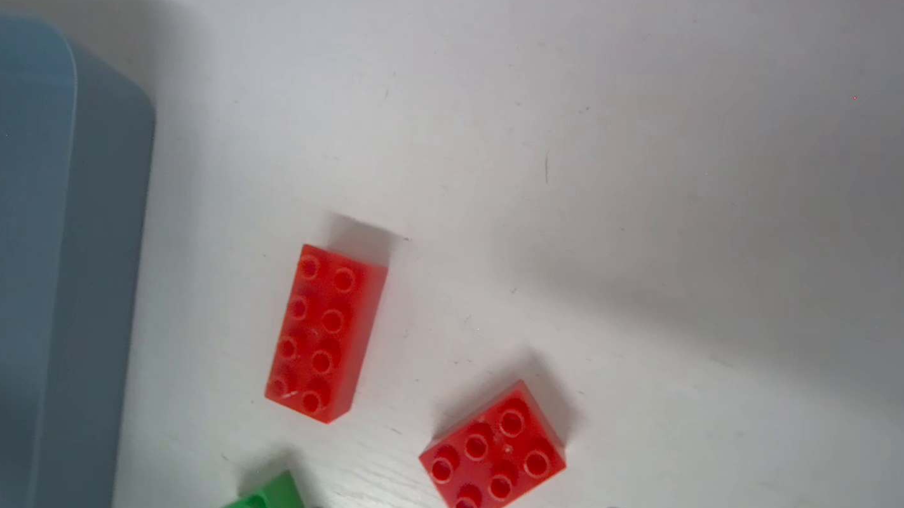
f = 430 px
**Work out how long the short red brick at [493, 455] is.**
0.050 meters

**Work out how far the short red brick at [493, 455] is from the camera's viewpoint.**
0.161 meters

